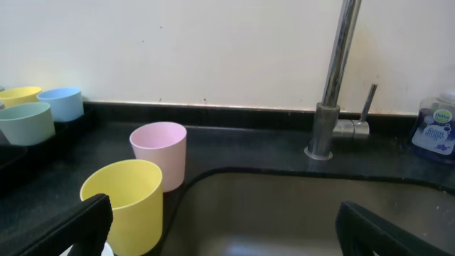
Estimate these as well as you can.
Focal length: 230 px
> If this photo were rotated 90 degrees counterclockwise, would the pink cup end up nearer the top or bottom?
bottom
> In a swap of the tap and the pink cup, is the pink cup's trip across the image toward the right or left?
right
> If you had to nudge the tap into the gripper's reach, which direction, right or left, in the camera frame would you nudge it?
left
